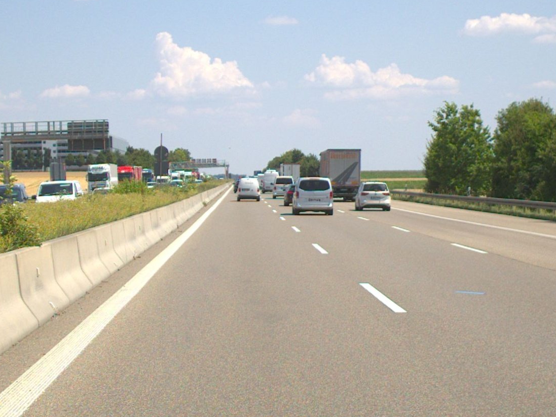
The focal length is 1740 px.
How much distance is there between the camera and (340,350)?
16130 millimetres

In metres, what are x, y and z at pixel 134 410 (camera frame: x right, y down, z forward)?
(-0.99, 1.37, 11.87)

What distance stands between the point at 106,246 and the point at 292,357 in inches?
485

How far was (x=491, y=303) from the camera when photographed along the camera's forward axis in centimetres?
2262

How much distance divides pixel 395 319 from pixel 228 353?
445cm

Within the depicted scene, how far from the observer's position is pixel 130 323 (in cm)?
1910

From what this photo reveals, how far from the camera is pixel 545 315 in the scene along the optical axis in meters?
20.5

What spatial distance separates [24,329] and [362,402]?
5.13 meters

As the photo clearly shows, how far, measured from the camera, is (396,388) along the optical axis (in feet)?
43.2

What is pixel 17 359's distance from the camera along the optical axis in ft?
49.3

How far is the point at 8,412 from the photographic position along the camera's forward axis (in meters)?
11.6

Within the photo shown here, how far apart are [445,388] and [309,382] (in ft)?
3.58

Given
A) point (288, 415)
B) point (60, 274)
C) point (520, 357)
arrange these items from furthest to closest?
point (60, 274), point (520, 357), point (288, 415)

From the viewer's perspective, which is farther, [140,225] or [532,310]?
[140,225]

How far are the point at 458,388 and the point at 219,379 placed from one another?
1.92m

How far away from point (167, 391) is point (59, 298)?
715 cm

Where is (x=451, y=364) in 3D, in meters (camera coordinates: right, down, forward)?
(1.50, 1.33, 15.02)

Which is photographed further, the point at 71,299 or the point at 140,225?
the point at 140,225

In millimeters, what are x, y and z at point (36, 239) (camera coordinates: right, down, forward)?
(-2866, 361, 20556)

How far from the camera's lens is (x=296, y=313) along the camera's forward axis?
2047 centimetres

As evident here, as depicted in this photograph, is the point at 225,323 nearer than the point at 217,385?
No

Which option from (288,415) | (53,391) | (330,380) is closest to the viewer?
(288,415)

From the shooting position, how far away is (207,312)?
20.9 m
